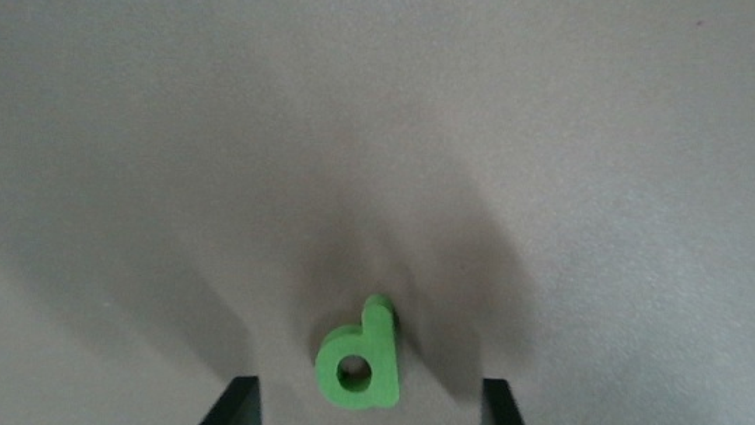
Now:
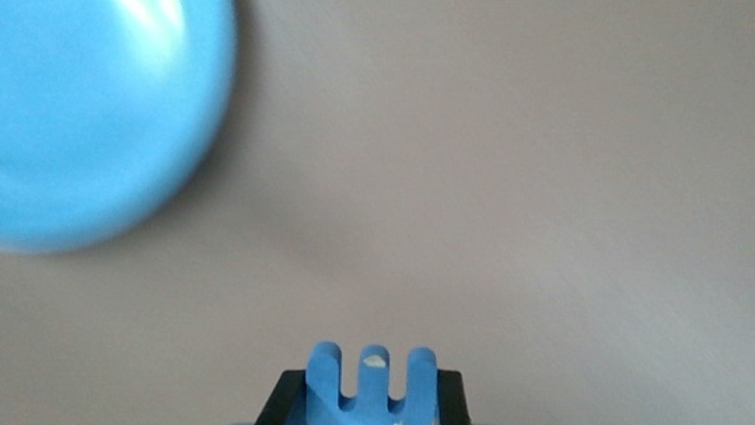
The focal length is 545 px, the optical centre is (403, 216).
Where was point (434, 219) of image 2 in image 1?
out of view
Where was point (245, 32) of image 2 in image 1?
out of view
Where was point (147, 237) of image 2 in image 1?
out of view
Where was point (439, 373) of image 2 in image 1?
on the gripper
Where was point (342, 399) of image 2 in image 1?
moved
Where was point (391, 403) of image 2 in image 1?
moved
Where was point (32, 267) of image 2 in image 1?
out of view
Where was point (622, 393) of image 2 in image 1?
out of view
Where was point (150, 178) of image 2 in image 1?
out of view
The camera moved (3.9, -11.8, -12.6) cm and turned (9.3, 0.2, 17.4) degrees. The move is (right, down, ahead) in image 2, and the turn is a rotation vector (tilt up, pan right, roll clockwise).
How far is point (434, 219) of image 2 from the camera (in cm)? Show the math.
In image 1: out of view, so can't triangulate
Depth by eye: about 26.8 cm
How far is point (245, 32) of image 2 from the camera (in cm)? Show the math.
In image 1: out of view, so can't triangulate
Depth by eye: about 26.3 cm
